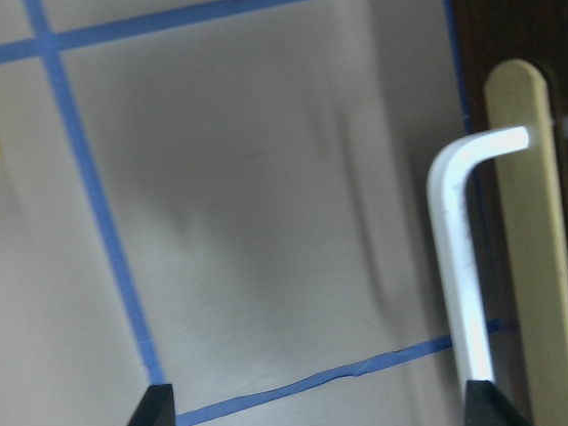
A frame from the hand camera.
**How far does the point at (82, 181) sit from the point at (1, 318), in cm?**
9.6

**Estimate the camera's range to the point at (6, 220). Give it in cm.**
27.4

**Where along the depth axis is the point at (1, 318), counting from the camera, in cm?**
28.0

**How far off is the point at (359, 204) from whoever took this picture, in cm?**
31.0

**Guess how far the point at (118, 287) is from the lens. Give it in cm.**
29.0

